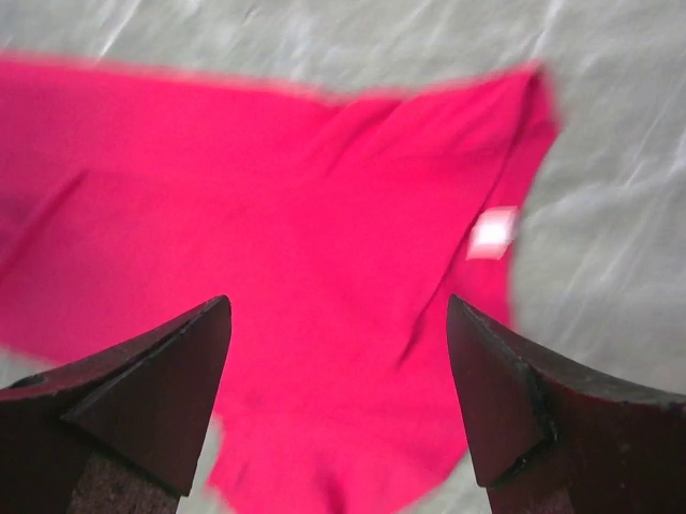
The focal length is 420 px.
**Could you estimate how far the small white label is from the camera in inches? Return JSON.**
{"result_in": 12.7}

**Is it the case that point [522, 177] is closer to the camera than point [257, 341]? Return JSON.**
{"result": true}

